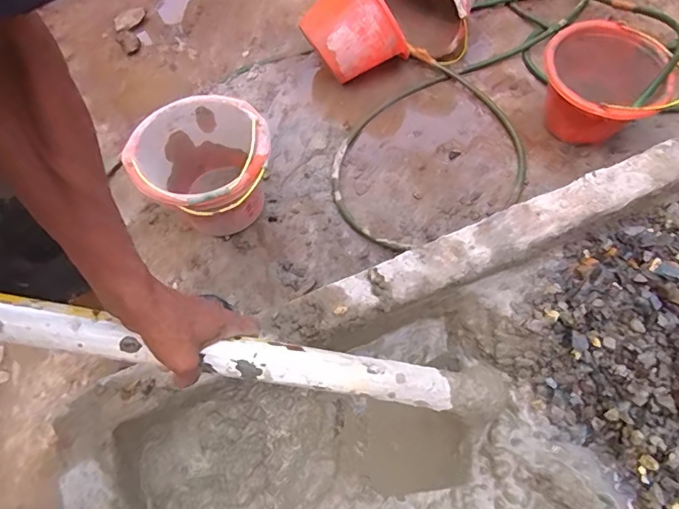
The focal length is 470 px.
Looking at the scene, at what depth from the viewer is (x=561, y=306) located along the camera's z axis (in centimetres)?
75.8

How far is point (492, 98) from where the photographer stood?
120.6 centimetres

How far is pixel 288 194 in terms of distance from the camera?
1.107 metres

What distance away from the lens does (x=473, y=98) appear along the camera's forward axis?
1.193m

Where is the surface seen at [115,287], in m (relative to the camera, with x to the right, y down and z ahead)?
(-0.175, 0.026, 0.384)

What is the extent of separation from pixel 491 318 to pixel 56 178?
0.665 m

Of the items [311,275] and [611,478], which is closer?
[611,478]

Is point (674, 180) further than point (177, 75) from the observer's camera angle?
No

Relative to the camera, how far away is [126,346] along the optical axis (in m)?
0.431

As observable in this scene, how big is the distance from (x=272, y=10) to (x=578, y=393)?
124.9cm

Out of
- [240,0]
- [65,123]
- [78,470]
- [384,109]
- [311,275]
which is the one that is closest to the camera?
[65,123]

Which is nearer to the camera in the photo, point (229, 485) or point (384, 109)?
point (229, 485)

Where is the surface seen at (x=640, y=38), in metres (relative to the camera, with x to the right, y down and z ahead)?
(0.677, -0.485, 0.995)

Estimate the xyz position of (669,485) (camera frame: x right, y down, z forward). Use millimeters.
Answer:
(491, 343, 664)

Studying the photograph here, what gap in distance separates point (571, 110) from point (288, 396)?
86.8cm

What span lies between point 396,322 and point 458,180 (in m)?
0.456

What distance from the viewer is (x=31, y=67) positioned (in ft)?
1.000

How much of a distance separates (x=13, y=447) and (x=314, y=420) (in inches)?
24.01

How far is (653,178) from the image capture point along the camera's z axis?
77.8 cm

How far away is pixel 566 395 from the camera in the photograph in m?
0.741

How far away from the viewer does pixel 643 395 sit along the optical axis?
0.683 meters

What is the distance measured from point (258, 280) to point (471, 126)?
651 mm

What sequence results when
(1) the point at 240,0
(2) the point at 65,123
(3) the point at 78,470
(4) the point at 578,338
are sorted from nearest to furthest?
(2) the point at 65,123, (3) the point at 78,470, (4) the point at 578,338, (1) the point at 240,0
